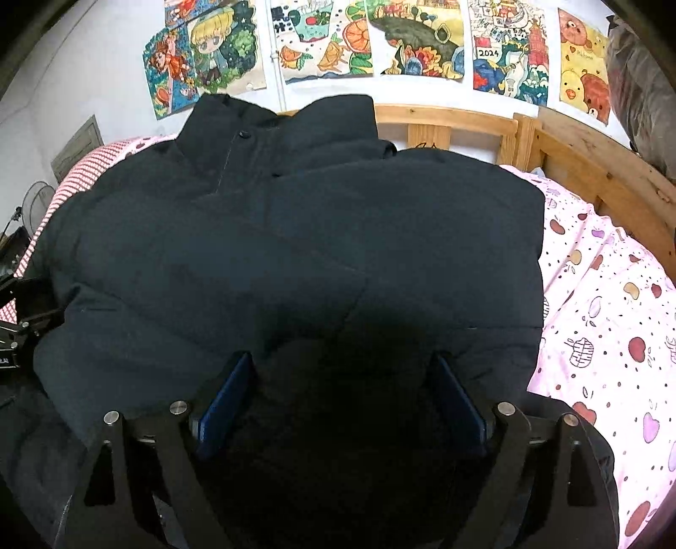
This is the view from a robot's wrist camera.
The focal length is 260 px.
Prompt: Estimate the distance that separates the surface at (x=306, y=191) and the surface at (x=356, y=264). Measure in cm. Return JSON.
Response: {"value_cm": 5.7}

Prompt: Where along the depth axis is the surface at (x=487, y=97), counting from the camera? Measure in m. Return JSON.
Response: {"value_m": 0.503}

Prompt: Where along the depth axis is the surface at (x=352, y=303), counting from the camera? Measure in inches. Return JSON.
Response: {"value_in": 4.4}

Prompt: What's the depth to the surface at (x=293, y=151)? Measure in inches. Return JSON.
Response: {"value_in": 8.4}

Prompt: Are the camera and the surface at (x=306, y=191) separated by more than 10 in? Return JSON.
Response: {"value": false}

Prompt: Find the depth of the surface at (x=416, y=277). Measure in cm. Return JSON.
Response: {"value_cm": 11.6}

